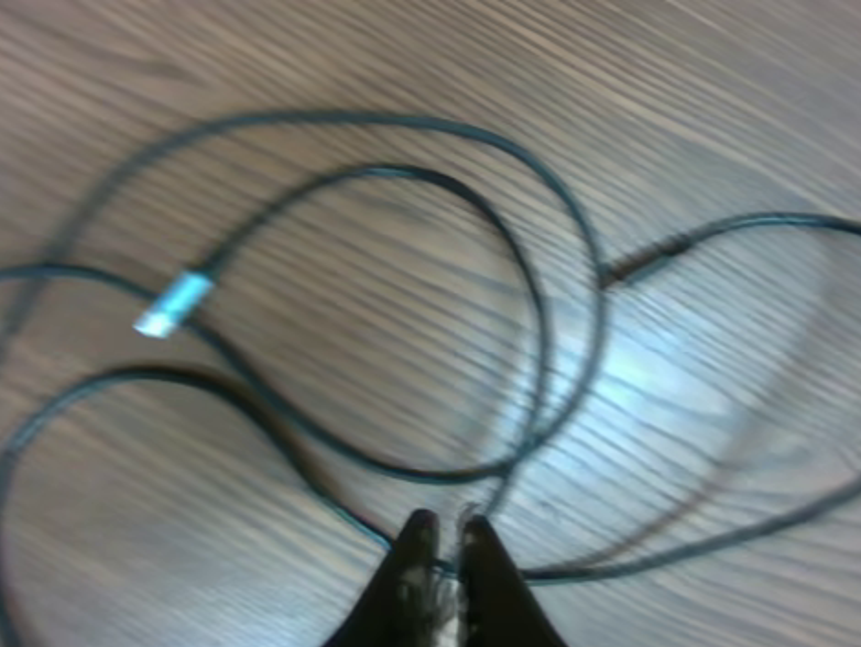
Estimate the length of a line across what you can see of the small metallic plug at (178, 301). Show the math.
Real size: about 3.4 cm
Endpoints: (145, 335), (204, 275)
Size in pixels = sqrt((204 - 145)^2 + (335 - 275)^2) = 84 px
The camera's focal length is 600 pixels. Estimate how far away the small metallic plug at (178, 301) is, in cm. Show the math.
Distance = focal length * real size / size in pixels = 600 * 3.4 / 84 = 24.3 cm
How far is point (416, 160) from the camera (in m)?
0.240
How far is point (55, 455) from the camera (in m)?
0.238
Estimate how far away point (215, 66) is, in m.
0.235
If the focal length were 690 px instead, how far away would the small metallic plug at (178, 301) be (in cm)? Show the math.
Distance = focal length * real size / size in pixels = 690 * 3.4 / 84 = 27.9 cm
